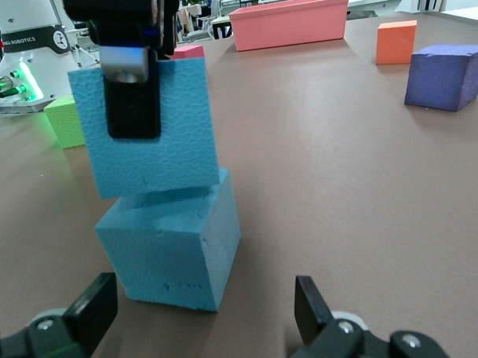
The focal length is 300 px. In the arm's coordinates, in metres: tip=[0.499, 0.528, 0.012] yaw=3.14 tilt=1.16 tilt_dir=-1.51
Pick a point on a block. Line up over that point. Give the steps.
Block: pixel (443, 69)
Going straight down, the gripper lands at: (208, 281)
Offset right in the picture ≈ 0.261 m
Offset up in the picture ≈ 0.228 m
Picture right, in the arm's axes = (cos(yaw), sin(yaw)) = (cos(3.14), sin(3.14)) = (-1.000, 0.002)
Picture up, in the arm's axes = (-sin(yaw), cos(yaw)) = (-0.002, -1.000)
Move = offset right × picture right + offset up × picture up = 0.261 × (-1.000, 0.002) + 0.228 × (-0.002, -1.000) = (-0.261, -0.227) m
New position = tip + move = (0.499, 0.528) + (-0.261, -0.227) = (0.238, 0.301) m
Length of the move = √((-0.261)² + (-0.227)²) = 0.346 m
Lined up before moving (within 0.02 m)? 0.346 ≥ 0.02, so no
